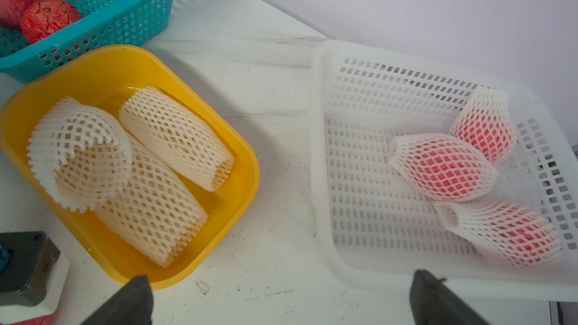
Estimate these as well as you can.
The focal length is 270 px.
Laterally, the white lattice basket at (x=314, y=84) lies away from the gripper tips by 4cm right.
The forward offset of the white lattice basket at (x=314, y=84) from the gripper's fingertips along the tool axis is 24cm.
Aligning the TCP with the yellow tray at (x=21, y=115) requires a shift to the left.
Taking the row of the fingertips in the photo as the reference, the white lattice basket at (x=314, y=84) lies above it.
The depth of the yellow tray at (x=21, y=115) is 27cm.
